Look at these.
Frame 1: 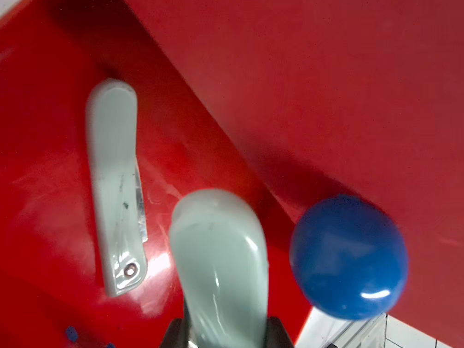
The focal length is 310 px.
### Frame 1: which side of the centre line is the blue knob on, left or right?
right

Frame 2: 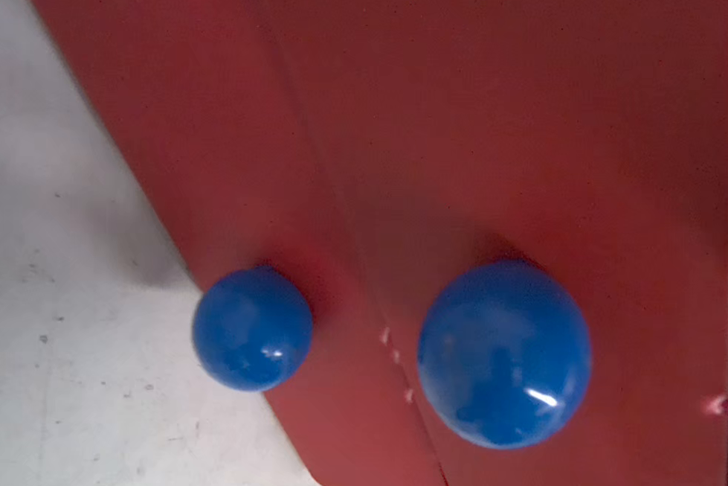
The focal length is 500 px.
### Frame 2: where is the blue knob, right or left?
right

